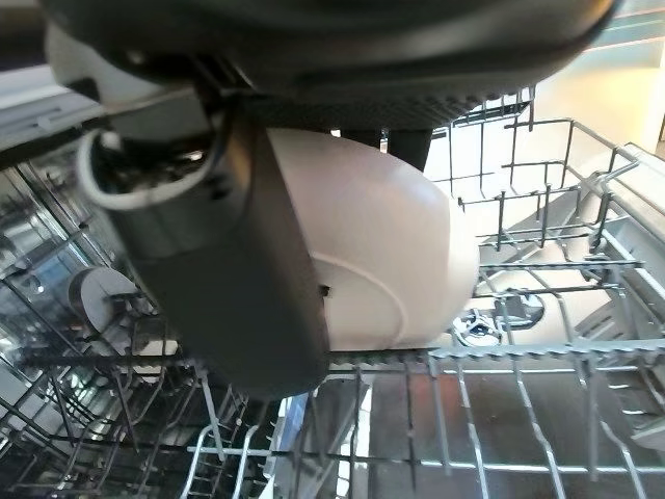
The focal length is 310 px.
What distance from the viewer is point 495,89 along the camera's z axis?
0.062 meters

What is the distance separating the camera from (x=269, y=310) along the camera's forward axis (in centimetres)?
6.8

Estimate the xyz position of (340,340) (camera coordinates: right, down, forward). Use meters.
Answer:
(0.003, 0.029, 0.115)

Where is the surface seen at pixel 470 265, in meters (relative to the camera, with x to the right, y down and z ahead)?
(0.048, 0.002, 0.108)

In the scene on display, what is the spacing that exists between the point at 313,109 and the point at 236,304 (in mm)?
46

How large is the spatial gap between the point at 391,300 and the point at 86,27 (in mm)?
88

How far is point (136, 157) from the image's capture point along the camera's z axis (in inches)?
1.99

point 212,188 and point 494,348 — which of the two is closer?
point 212,188

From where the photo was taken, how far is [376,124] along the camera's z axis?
3.52 inches

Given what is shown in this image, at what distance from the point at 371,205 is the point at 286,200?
0.101ft

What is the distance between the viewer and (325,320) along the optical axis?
0.319ft

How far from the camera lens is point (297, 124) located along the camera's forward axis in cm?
7.9

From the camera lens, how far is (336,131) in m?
0.096

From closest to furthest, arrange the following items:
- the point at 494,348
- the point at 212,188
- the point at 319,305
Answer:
1. the point at 212,188
2. the point at 319,305
3. the point at 494,348

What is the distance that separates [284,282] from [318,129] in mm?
44

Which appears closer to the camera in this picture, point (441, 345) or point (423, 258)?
point (423, 258)

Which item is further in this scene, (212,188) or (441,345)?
(441,345)

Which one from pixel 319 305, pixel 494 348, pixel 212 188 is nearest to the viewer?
pixel 212 188

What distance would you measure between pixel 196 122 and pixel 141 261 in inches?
1.05

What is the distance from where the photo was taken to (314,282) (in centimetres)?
8.5

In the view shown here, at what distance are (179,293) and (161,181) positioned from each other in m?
0.022

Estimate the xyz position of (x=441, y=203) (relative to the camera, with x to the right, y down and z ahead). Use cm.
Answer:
(3.3, -1.7, 9.5)

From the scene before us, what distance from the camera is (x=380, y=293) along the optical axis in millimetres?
97
